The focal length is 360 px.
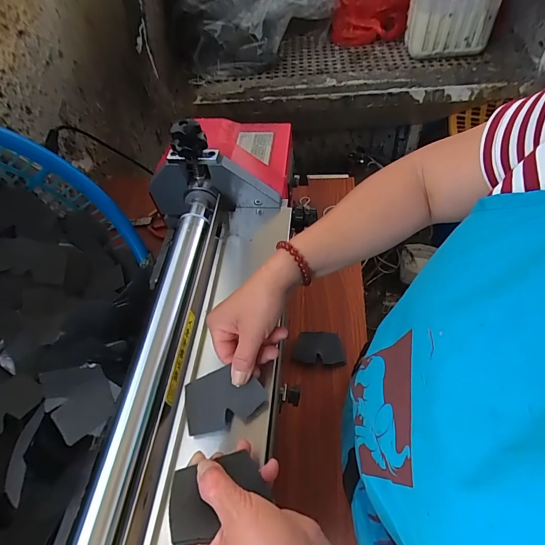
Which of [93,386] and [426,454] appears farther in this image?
[93,386]

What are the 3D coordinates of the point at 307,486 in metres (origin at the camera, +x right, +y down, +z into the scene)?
(0.051, 0.304, 0.531)

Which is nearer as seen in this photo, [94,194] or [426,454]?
[426,454]

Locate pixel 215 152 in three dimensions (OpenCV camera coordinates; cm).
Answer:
(-7.7, -16.5, 48.9)

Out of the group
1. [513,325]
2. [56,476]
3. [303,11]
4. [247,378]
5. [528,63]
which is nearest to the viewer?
[513,325]

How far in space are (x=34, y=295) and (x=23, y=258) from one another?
58 mm

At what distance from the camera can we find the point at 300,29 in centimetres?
105.0

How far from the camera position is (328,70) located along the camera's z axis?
3.072 ft

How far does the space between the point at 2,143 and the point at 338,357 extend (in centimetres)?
56.3

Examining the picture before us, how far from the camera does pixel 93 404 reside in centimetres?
39.1

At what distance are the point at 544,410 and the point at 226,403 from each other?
10.92 inches

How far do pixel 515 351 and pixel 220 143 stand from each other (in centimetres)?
59.1

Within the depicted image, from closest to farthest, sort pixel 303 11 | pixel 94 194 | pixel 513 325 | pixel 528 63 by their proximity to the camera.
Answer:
pixel 513 325
pixel 94 194
pixel 528 63
pixel 303 11

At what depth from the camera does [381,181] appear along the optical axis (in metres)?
0.384

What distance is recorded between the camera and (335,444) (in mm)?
551

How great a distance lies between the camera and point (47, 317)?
0.533 m

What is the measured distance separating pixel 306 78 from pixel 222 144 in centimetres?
44.5

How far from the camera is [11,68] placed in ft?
2.196

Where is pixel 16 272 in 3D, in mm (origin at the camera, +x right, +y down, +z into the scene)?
(-361, -1, 526)

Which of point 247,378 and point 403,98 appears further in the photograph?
point 403,98

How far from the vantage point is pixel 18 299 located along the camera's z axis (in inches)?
20.45

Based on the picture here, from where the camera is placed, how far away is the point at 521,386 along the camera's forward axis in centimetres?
17.1

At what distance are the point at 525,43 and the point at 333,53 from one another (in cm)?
49.5
